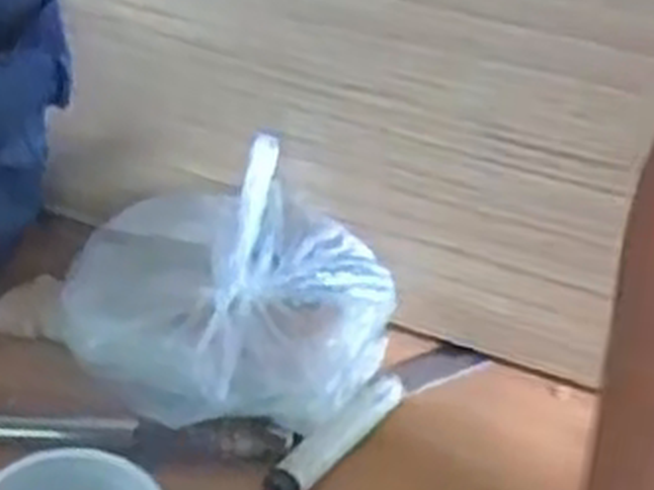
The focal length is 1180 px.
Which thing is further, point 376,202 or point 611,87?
point 376,202

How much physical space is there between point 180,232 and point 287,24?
0.135m

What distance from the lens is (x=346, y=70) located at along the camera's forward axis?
676mm

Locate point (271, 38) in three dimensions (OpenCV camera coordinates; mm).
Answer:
(-32, -116, 683)

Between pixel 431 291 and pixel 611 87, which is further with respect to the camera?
pixel 431 291

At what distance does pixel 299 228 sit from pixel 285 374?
0.096 m

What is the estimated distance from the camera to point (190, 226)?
0.708 m

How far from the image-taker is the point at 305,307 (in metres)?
0.660

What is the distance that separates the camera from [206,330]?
0.644 m

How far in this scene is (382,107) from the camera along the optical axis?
26.62 inches

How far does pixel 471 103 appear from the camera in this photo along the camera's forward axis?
2.161ft

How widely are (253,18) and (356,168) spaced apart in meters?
0.103

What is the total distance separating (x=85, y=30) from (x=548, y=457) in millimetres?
372

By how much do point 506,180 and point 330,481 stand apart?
7.57 inches

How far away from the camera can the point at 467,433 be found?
680 mm

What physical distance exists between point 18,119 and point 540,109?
0.288 meters

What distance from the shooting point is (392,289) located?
2.258ft

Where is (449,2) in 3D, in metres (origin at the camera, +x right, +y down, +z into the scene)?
(0.063, -0.126, 0.643)

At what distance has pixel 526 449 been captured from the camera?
0.682 meters

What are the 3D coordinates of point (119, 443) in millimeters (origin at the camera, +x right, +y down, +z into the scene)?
(-115, 110, 642)

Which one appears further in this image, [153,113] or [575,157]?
[153,113]
